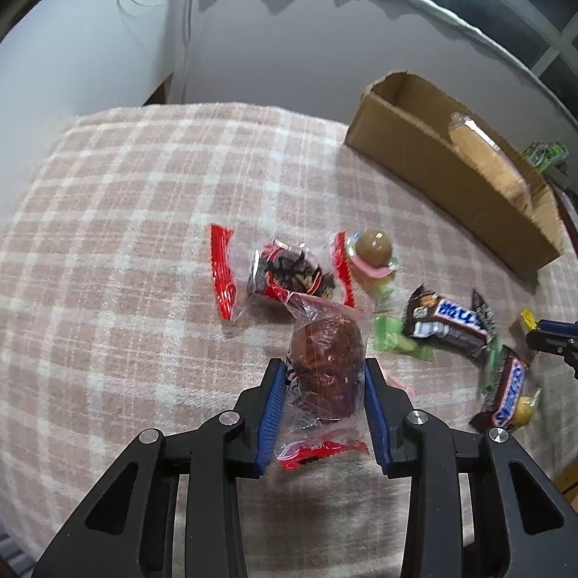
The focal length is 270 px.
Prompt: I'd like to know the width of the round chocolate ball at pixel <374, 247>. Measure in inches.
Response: 1.1

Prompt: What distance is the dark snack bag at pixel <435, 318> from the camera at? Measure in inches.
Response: 6.9

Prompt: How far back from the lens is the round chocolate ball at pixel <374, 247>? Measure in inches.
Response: 7.2

